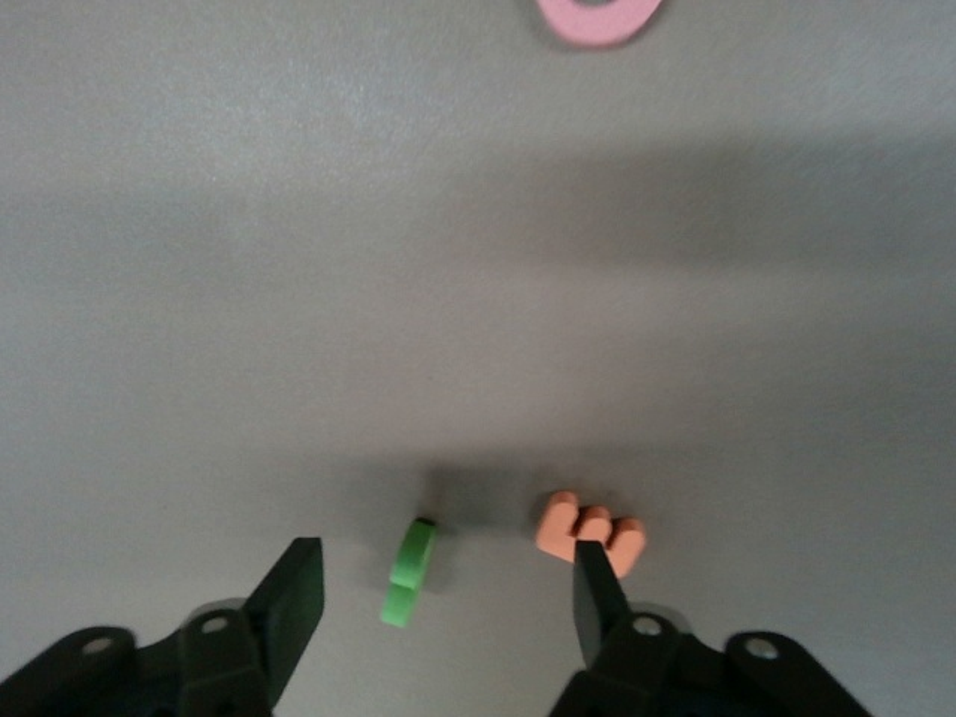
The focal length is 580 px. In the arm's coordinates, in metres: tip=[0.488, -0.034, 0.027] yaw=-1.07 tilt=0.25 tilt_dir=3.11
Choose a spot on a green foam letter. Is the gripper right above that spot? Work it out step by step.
Green foam letter: at (407, 571)
Spot straight below the gripper: (465, 515)
Offset right in the image ≈ -0.017 m
Offset up in the image ≈ -0.010 m
Image right, in the arm's axes = (cos(yaw), sin(yaw)) = (cos(-1.07), sin(-1.07)) = (0.480, -0.877)
Image up, in the arm's axes = (-sin(yaw), cos(yaw)) = (0.877, 0.480)
Move = offset right * image right + offset up * image up = -0.017 * (0.480, -0.877) + (-0.010) * (0.877, 0.480) = (-0.017, 0.010) m
Target = tip + move = (0.488, -0.034) + (-0.017, 0.010) = (0.471, -0.024) m
Length of the move = sqrt((-0.017)^2 + 0.010^2) = 0.01972 m
Lined up (within 0.02 m)? 0.01972 < 0.02, so yes
